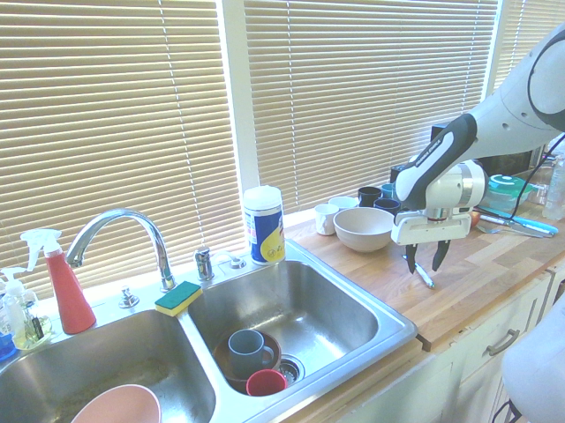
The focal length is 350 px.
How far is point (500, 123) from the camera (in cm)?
50.5
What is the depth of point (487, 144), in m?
0.531
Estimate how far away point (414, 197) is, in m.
0.687
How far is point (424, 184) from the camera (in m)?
0.658
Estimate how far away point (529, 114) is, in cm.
46.4
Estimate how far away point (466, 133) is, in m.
0.540
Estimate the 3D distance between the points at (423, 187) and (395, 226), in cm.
19.7
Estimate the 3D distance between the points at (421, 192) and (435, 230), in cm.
22.1
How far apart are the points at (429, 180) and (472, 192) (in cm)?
11.5
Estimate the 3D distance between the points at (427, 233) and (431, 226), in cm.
2.1
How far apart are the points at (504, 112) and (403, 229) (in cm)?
38.7
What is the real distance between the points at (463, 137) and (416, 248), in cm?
39.3
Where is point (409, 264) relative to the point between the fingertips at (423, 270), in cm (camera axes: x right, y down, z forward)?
-4.5, -1.9, -2.0
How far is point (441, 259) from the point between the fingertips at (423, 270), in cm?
5.5
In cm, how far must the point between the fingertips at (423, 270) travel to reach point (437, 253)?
5.9
